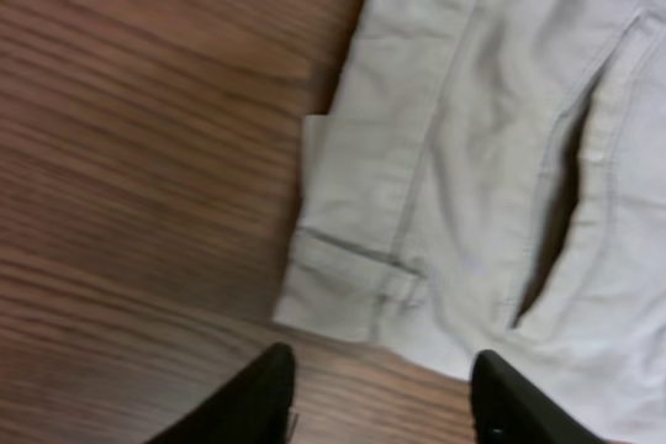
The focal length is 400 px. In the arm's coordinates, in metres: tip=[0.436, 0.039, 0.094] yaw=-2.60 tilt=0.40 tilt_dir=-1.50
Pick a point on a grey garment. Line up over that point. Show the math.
Grey garment: at (644, 341)
Where the gripper would land: (354, 292)
Error right in the picture ≈ 0.141 m
Error up in the picture ≈ -0.033 m
Picture right, in the arm's axes = (cos(yaw), sin(yaw)) = (cos(-2.60), sin(-2.60)) = (-0.857, -0.516)
Picture up, in the arm's axes = (-sin(yaw), cos(yaw)) = (0.516, -0.857)
Move = error right * picture right + error up * picture up = 0.141 * (-0.857, -0.516) + (-0.033) * (0.516, -0.857) = (-0.138, -0.044) m
Goal = tip + move = (0.436, 0.039) + (-0.138, -0.044) = (0.298, -0.005) m
Length of the move = sqrt((-0.138)^2 + (-0.044)^2) = 0.145 m
Lined up before moving (within 0.02 m)? 0.145 >= 0.02, so no
